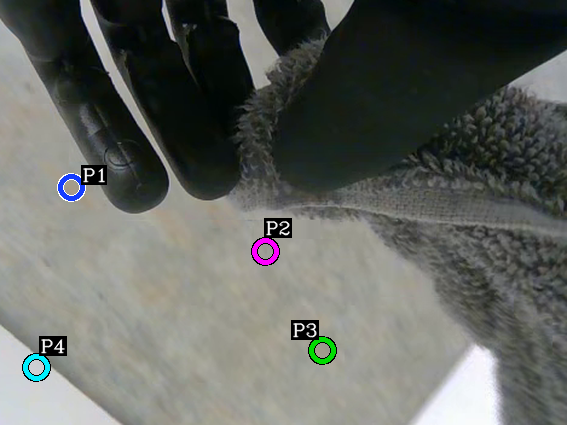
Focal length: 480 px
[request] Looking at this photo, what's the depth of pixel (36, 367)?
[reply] about 0.658 m
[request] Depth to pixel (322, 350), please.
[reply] about 0.691 m
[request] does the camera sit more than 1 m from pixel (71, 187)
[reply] no
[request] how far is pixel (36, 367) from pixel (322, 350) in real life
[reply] about 0.407 m
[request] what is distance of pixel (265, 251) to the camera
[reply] about 0.689 m
